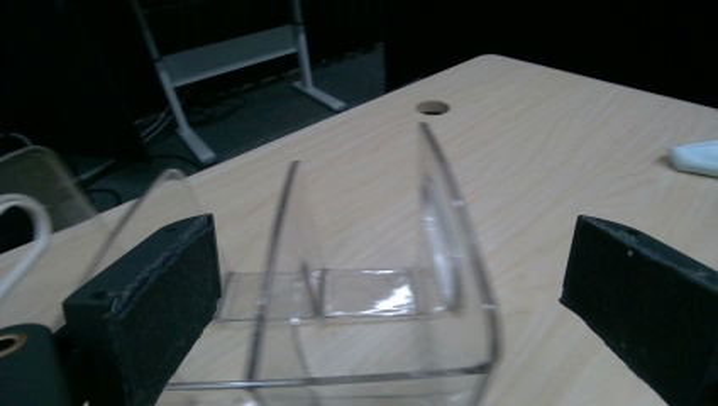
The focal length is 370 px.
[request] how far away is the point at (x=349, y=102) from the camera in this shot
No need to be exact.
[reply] 2.2 meters
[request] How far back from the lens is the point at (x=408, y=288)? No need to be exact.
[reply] 0.3 meters
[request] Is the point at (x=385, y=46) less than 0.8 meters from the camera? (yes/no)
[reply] no
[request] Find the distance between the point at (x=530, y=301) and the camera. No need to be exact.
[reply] 0.3 meters
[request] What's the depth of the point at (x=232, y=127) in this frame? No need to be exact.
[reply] 2.0 meters
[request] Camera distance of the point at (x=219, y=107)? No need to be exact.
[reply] 2.2 meters
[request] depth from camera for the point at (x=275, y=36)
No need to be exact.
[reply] 2.0 meters
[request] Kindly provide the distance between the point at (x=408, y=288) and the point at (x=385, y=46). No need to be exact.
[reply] 1.6 meters
